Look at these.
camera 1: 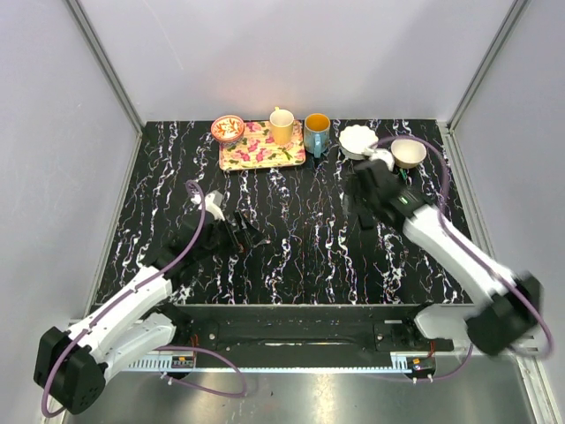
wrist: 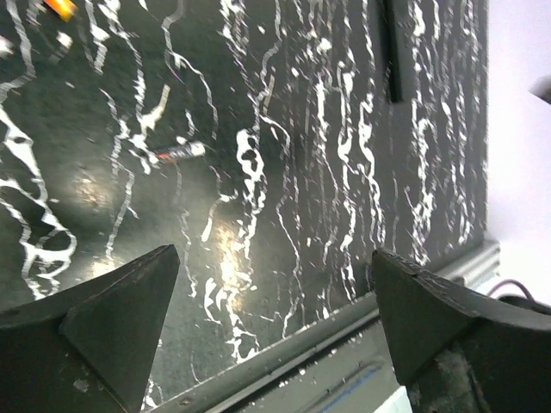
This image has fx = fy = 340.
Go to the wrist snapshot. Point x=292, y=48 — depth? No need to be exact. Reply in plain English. 0.31 meters, roughly.
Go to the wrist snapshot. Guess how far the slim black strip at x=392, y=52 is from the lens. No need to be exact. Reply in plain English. About 0.42 meters from the camera.
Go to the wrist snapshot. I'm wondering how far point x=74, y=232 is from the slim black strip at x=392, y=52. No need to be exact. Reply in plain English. The distance is about 0.40 meters.
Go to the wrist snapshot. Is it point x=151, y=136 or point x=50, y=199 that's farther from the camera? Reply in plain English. Point x=151, y=136 is deeper.
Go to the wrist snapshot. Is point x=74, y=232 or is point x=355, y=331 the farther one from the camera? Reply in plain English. Point x=355, y=331 is deeper.
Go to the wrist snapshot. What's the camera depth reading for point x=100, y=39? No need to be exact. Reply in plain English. Roughly 0.21 meters.
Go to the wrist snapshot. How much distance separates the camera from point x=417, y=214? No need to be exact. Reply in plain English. Roughly 0.49 meters.
